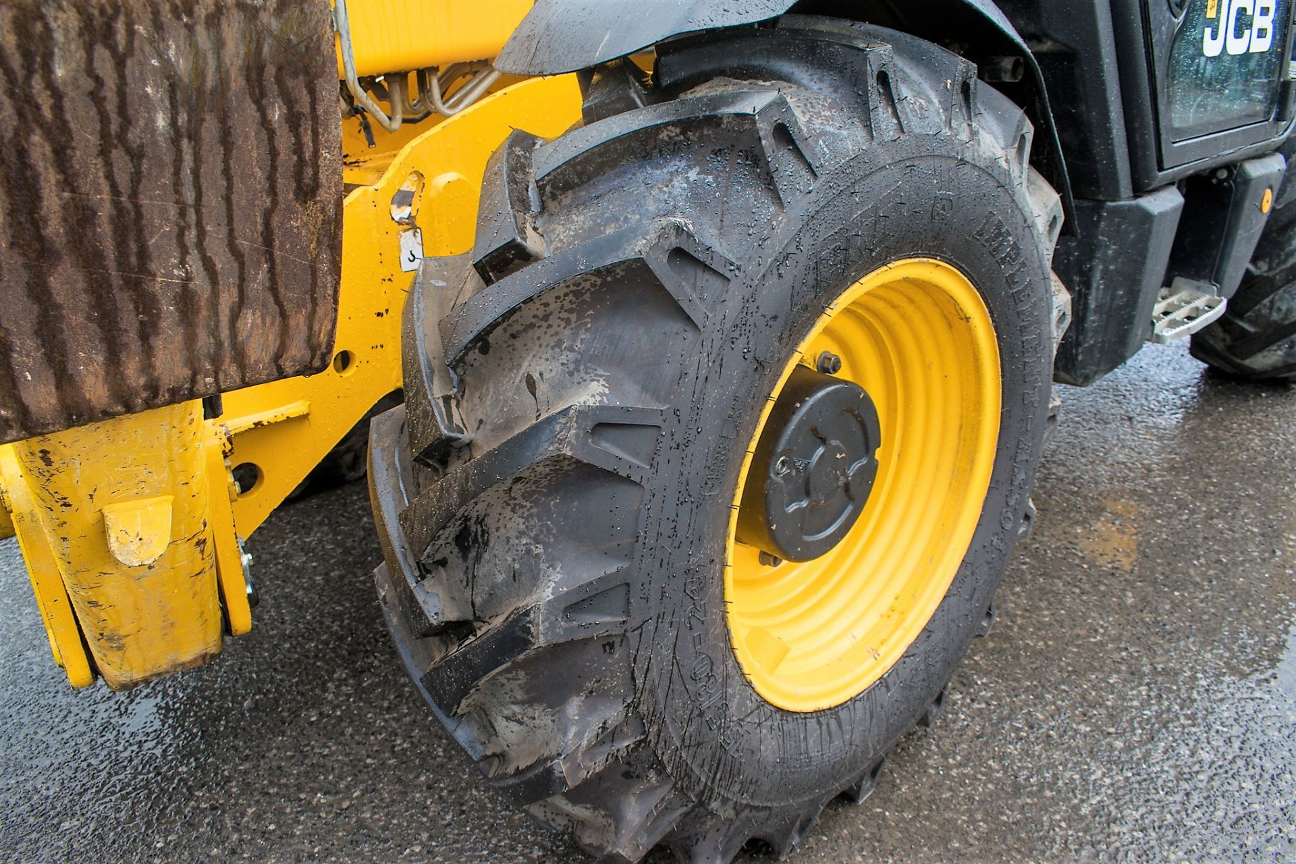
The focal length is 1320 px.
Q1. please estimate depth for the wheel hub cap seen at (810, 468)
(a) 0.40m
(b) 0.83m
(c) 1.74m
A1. c

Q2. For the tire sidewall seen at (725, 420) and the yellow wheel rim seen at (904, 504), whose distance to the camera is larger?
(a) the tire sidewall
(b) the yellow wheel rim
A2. b

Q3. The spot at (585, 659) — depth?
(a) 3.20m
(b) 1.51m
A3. b

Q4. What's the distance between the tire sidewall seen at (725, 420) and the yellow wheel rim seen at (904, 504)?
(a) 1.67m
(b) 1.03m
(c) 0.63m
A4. c

